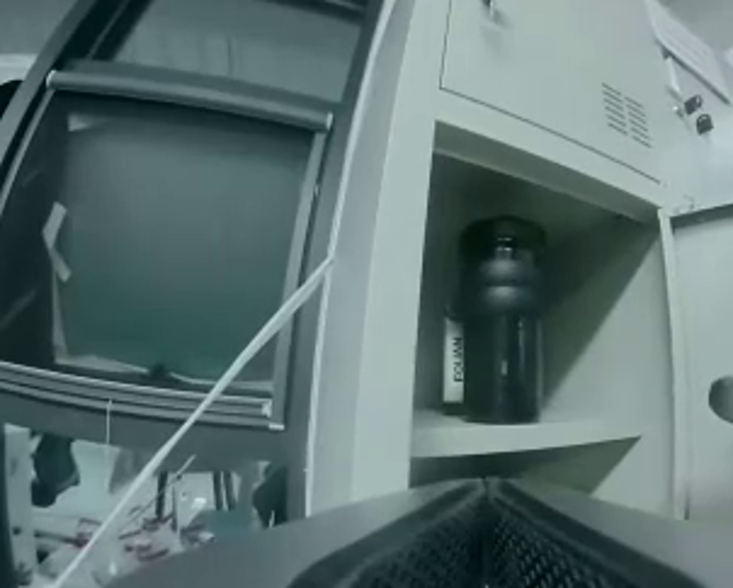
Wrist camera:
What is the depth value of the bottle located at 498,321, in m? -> 0.298 metres.
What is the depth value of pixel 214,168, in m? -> 1.059 metres.
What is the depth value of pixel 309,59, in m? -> 1.294 metres.
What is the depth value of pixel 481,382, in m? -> 0.299 metres.
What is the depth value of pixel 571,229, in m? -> 0.427 metres.
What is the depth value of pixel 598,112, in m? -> 0.293 metres.
